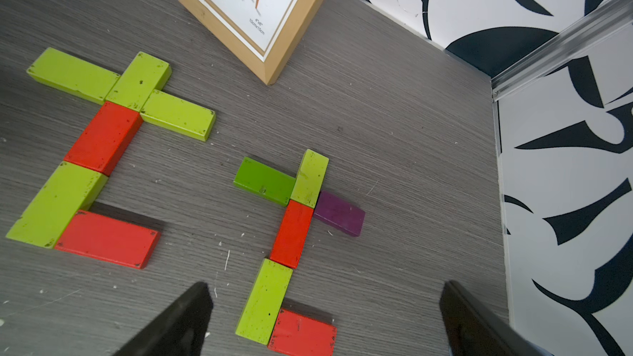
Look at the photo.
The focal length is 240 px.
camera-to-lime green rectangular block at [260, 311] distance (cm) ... 21
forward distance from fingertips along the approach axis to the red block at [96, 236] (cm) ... 8
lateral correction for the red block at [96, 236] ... left
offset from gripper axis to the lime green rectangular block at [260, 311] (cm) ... left by 6 / down by 12
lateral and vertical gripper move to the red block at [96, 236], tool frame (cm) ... left by 19 / down by 5
